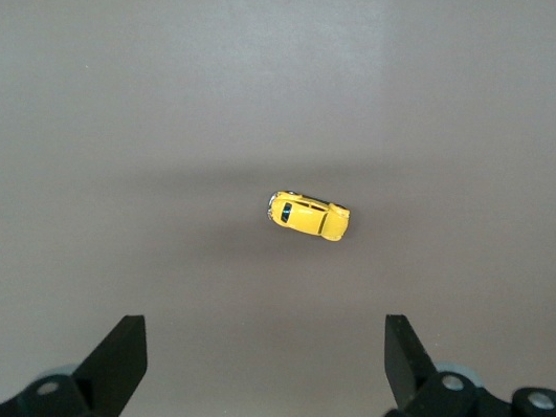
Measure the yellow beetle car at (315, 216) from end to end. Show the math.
Physical span ≈ 10.7 cm
Edges: (269, 203), (347, 226)
Span in pixels = √((347 - 269)² + (226 - 203)²) = 81 px
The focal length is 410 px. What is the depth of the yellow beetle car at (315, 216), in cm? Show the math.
Depth = focal length × physical span / span in pixels = 410 × 10.7 / 81 = 54.2 cm
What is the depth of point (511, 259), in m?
0.58
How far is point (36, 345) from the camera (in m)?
0.59
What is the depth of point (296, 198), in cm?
53.3
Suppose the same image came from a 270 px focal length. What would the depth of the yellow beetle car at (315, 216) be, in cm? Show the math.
Depth = focal length × physical span / span in pixels = 270 × 10.7 / 81 = 35.7 cm
